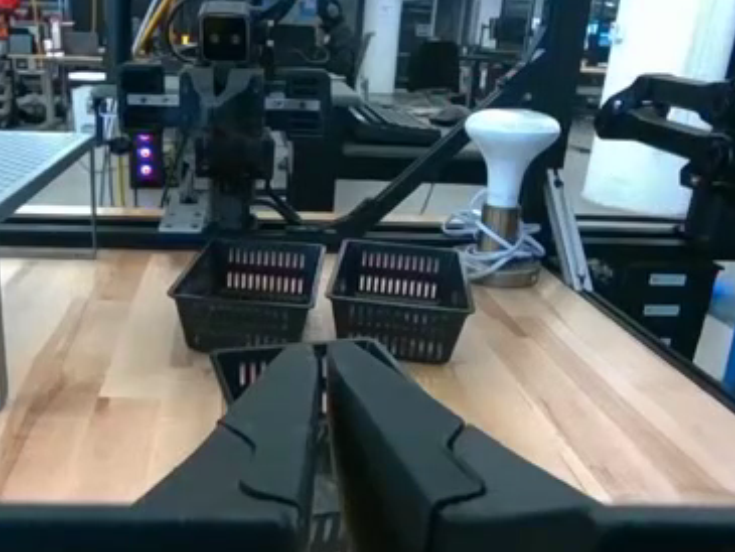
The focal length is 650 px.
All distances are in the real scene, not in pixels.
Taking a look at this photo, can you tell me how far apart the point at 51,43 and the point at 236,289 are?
12.299 ft

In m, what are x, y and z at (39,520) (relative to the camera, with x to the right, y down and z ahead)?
(-0.018, 0.013, 0.033)

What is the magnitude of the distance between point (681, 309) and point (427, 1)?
10.355 feet

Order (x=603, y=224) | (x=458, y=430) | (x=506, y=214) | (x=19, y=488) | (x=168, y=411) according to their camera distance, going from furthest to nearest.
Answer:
(x=603, y=224)
(x=506, y=214)
(x=168, y=411)
(x=19, y=488)
(x=458, y=430)

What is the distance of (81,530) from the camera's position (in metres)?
0.033

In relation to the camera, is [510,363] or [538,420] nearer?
[538,420]

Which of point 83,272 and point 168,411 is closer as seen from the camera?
point 168,411

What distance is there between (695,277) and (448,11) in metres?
3.138

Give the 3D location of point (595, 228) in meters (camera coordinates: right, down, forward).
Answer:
(0.277, -0.060, 0.863)

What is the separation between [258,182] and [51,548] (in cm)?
74.8

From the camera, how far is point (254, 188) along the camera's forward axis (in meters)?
0.743

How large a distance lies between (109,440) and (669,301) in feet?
2.289

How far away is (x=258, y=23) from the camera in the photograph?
0.571 metres

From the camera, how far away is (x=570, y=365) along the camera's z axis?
1.797 ft

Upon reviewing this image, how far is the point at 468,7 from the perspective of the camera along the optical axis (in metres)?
3.628

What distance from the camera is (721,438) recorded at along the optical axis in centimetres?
46.7

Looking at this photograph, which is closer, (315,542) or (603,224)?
(315,542)

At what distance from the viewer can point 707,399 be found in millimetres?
517

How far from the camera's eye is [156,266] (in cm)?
66.5

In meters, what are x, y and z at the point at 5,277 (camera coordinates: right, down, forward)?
(-0.361, 0.002, 0.603)

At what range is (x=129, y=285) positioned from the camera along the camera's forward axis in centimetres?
61.7

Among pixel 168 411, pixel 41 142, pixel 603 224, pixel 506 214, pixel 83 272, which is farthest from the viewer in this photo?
pixel 603 224

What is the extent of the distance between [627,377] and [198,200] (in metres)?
0.500
